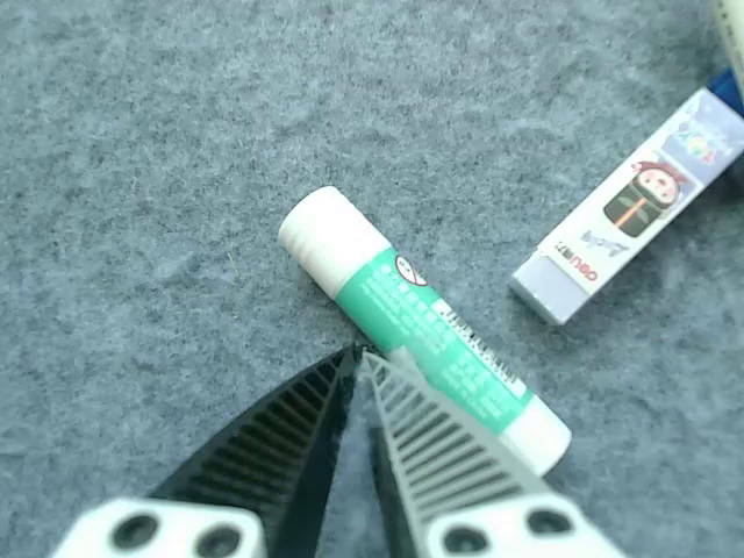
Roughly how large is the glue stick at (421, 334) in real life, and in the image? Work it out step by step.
Real size ≈ 8.2 cm
Edge pixels: (297, 204), (549, 468)
Size in the image = √((549 - 297)² + (468 - 204)²) = 365 px
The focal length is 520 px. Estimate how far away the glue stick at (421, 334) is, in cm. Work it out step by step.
Distance = focal length × real size / size in the image = 520 × 8.2 / 365 = 11.7 cm
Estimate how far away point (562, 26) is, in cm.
13.7
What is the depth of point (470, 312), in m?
0.13
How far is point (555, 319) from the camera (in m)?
0.12
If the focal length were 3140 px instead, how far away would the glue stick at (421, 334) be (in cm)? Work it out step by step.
Distance = focal length × real size / size in the image = 3140 × 8.2 / 365 = 70.5 cm
